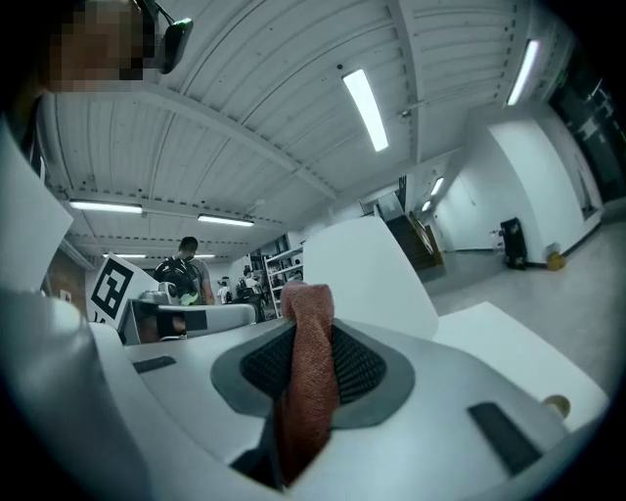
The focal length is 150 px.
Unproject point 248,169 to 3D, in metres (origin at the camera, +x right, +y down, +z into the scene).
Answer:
(-1.067, -1.256, 2.126)

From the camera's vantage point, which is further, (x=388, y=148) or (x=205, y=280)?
(x=388, y=148)

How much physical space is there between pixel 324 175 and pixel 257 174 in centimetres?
129.2

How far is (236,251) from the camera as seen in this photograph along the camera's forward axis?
4.663 m

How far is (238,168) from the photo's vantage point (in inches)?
79.67

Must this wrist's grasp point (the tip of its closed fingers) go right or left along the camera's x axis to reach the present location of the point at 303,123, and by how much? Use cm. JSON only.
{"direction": "left", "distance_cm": 13.6}

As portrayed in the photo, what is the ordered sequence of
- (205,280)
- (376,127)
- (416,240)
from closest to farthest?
(205,280) < (376,127) < (416,240)

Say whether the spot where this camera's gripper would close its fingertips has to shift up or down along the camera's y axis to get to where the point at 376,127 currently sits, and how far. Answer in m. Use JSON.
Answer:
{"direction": "up", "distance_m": 1.455}

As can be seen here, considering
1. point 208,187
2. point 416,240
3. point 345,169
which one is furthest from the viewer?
point 416,240

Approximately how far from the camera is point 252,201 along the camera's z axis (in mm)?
2976

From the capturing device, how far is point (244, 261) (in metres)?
5.380

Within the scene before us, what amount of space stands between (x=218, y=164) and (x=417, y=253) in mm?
5994

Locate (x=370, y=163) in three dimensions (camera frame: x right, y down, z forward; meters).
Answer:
(1.140, -1.709, 2.699)

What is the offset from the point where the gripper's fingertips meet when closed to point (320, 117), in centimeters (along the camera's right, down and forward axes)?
(8.1, -173.0, 145.1)

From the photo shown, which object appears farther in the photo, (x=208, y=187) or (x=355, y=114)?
(x=208, y=187)

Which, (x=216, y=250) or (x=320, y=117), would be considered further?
(x=216, y=250)

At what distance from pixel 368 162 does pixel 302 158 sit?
1371 mm

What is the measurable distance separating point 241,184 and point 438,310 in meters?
3.902

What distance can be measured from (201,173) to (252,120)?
1173 mm

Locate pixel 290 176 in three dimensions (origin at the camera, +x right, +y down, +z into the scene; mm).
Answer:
(-393, -1170, 2302)

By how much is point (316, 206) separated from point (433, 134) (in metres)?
3.108

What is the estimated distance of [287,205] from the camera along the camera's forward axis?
141.52 inches

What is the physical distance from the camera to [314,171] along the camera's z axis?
2.626 metres

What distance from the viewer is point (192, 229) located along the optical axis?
3.152 m

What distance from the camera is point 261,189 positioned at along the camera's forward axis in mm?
2707

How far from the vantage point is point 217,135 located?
1375 millimetres

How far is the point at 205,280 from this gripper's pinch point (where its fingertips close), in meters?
1.537
